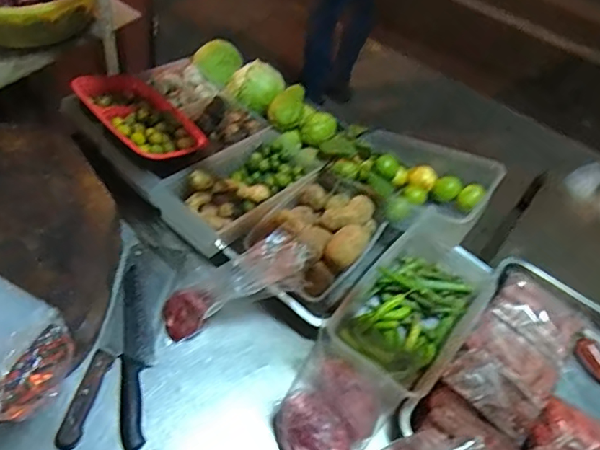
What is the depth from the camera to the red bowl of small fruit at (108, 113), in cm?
83.1
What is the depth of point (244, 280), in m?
0.730
